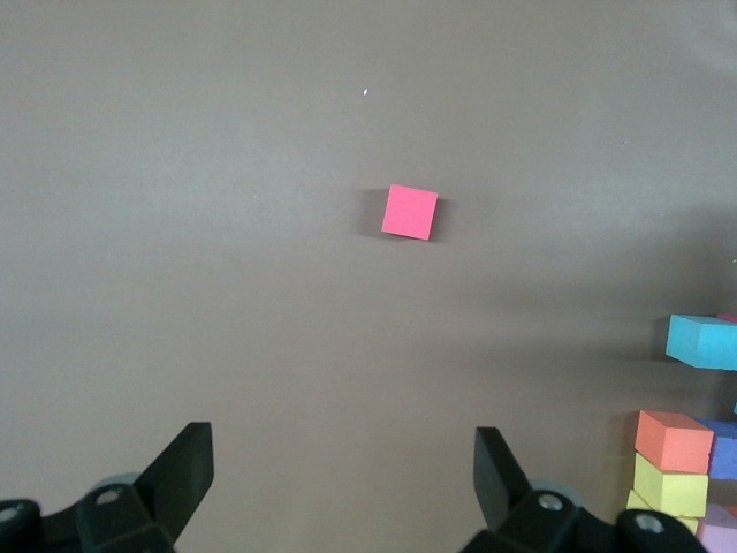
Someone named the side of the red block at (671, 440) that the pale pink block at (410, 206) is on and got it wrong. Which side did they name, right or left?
right

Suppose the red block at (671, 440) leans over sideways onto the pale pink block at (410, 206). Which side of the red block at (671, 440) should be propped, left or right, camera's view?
left

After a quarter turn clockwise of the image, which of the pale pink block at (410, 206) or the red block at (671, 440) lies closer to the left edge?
the red block

